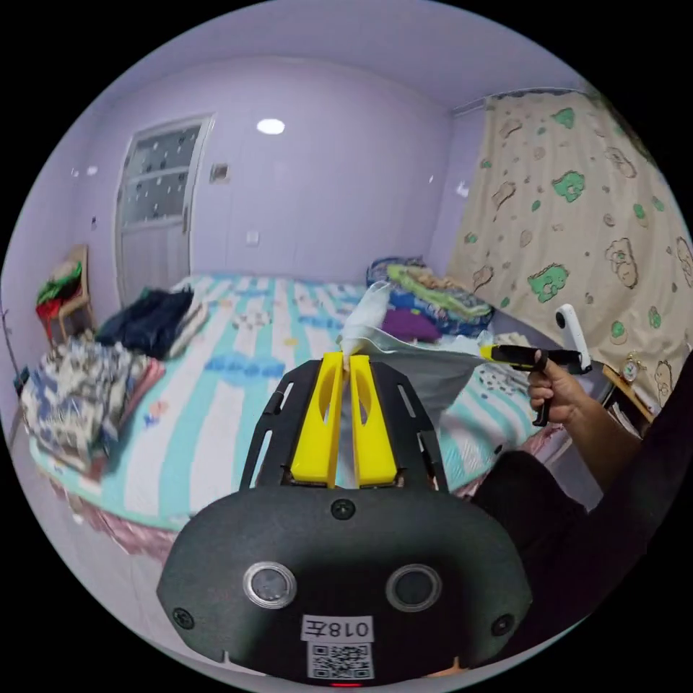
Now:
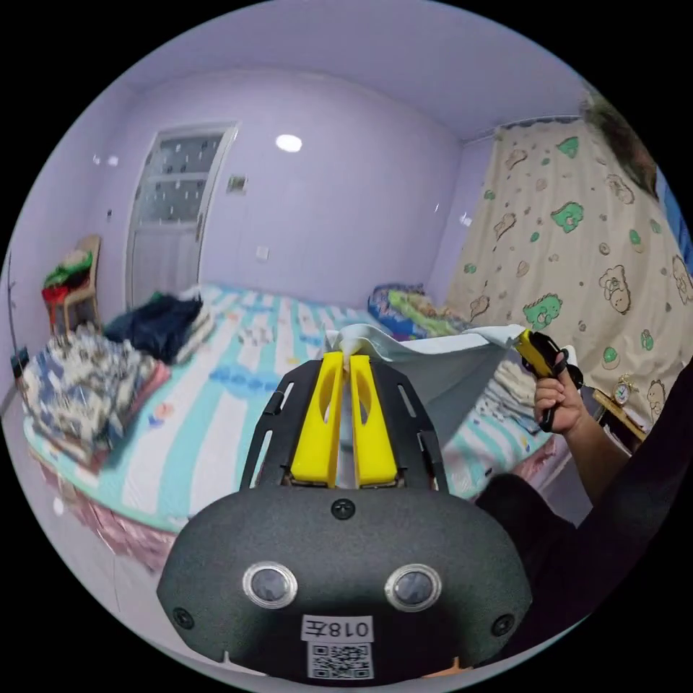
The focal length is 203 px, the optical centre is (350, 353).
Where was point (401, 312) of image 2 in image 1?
[401, 285]
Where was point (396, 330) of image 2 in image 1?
[397, 304]
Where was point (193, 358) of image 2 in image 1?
[187, 350]
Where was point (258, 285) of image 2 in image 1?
[250, 269]
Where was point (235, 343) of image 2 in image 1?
[230, 330]
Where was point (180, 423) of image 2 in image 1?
[177, 419]
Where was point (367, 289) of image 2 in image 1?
[363, 263]
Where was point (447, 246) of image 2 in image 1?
[444, 216]
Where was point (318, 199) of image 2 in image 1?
[306, 176]
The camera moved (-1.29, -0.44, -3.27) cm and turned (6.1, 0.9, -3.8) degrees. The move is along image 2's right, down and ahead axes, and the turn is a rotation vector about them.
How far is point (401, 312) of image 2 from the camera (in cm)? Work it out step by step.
Same point in image 1: (401, 285)
Lens distortion: small
Without the rotation = (401, 285) rotated by (-6.1, -0.9, 3.8) degrees = (400, 312)
Disparity in x = 400 - 401 = -1 px, too small to triangulate
Depth ≈ 146.7 cm
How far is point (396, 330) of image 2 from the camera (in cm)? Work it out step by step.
Same point in image 1: (397, 304)
Lens distortion: small
Without the rotation = (397, 304) rotated by (-6.1, -0.9, 3.8) degrees = (395, 330)
Disparity in x = 395 - 396 = -1 px, too small to triangulate
Depth ≈ 142.5 cm
